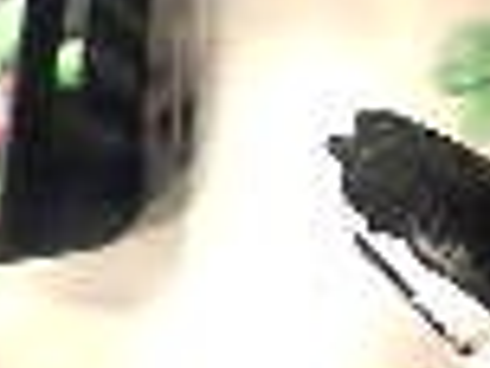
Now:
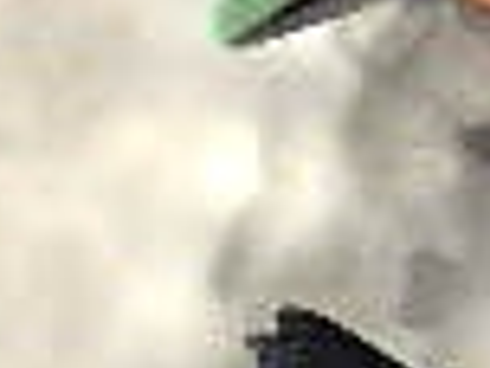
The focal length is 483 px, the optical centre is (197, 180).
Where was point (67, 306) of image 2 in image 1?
[359, 319]
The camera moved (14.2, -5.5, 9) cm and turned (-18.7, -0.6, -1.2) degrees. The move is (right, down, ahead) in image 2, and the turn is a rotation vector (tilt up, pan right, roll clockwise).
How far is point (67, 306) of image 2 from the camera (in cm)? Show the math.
Match in image 1: (359, 319)
Lens distortion: too large to triangulate
Depth by eye ≈ 17.8 cm
